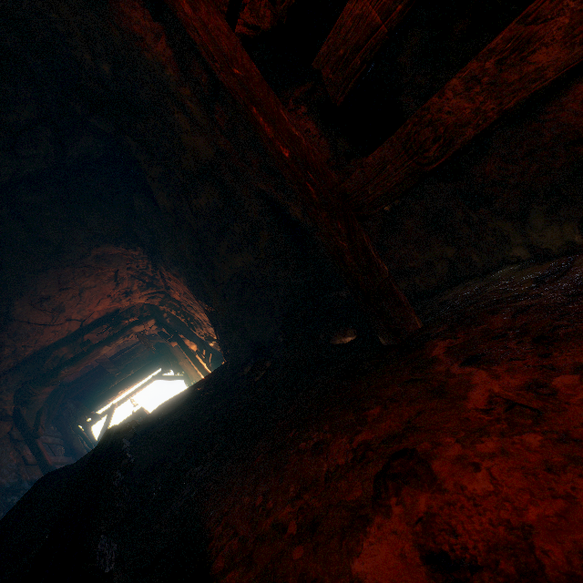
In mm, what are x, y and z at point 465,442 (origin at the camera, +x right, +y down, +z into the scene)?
(479, 416, 805)

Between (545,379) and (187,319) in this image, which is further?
(187,319)

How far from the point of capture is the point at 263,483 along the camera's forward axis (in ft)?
4.15

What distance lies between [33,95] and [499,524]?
5775 mm

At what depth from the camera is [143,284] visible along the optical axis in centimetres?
820

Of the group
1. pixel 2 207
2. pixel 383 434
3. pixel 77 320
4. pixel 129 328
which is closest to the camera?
pixel 383 434

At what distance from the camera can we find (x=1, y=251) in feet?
17.5

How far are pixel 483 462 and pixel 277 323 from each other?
3.63 metres

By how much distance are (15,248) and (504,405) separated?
7.51m

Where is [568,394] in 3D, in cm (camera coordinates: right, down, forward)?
(73, 27, 76)

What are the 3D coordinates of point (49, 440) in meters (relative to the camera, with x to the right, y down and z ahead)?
(-7.08, 4.36, 8.54)

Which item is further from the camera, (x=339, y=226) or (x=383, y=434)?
(x=339, y=226)

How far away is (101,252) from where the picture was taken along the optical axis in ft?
22.8

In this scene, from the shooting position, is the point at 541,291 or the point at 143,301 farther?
the point at 143,301

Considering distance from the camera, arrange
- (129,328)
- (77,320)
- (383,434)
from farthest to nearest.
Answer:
(129,328)
(77,320)
(383,434)

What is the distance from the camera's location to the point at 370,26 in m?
1.17

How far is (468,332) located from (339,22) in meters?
1.47

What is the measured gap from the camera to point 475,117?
1067 millimetres

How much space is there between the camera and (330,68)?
1.38 meters

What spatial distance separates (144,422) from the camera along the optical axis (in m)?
4.31

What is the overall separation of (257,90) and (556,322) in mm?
1775

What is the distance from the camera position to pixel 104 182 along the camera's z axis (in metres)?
5.86

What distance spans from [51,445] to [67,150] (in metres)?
8.62
